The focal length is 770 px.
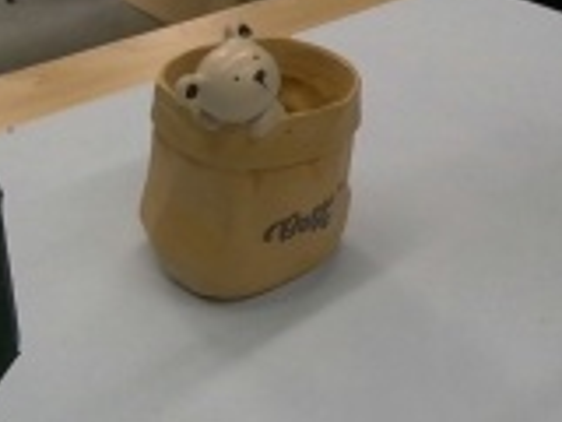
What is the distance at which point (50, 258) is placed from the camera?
1.034 ft

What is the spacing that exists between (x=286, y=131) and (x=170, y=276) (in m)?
0.085

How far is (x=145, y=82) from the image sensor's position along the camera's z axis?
49.0 cm

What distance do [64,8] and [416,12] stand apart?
2.009 m

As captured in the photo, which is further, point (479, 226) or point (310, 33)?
point (310, 33)

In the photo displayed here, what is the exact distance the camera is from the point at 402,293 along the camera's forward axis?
12.05 inches

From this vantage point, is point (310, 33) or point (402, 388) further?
point (310, 33)

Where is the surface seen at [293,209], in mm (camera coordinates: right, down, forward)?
(5, -1, 279)

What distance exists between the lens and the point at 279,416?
0.253 meters

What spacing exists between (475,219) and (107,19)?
2124 mm

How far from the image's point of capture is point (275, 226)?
279 mm

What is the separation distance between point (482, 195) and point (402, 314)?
9.7cm

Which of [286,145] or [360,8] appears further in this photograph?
[360,8]

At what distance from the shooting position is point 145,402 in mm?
257

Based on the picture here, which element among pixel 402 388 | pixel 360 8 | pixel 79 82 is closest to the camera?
pixel 402 388

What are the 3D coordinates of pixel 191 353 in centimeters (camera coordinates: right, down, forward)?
(-3.2, 5.1, 27.5)

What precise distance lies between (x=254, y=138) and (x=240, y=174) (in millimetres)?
15

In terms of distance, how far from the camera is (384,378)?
269mm

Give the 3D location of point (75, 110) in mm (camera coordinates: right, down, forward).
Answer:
(-111, -55, 417)

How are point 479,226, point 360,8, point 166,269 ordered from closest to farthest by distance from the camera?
point 166,269
point 479,226
point 360,8

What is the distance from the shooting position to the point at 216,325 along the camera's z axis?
0.943 feet

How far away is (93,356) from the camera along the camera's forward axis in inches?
10.71

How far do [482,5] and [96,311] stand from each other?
1.332 feet
